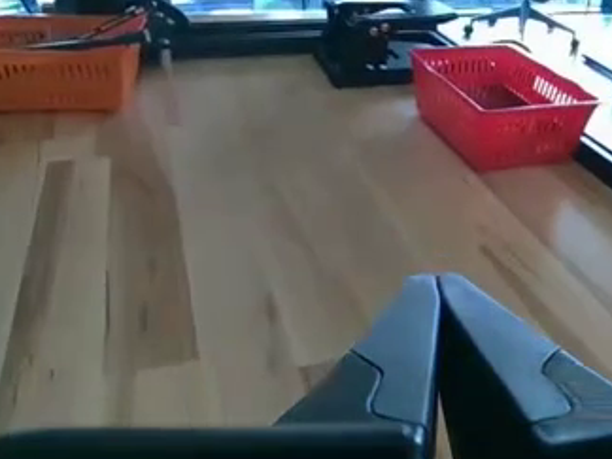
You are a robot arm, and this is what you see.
[request] Report the depth value at point (x=235, y=57). Use a full sentence.
[reply] The depth of point (x=235, y=57) is 0.685 metres.
[request] From where this photo was taken, how far away is point (x=422, y=182)? Use a full sentence.
[reply] In this image, the depth of point (x=422, y=182) is roughly 0.456 metres.
[request] How far away does point (x=350, y=405) sit from the point where this was shot? Use a full sentence.
[reply] The camera sees point (x=350, y=405) at a depth of 0.063 metres.
[request] Point (x=539, y=301) — depth? Use a full sentence.
[reply] Point (x=539, y=301) is at a depth of 0.342 metres.
[request] How far from the camera would you say point (x=342, y=267) is? Use a full sentence.
[reply] Seen from the camera, point (x=342, y=267) lies at a depth of 0.369 metres.
[request] Tell me the distance from the viewpoint to point (x=382, y=289). Use a full sentence.
[reply] The distance between the lens and point (x=382, y=289) is 0.352 metres.
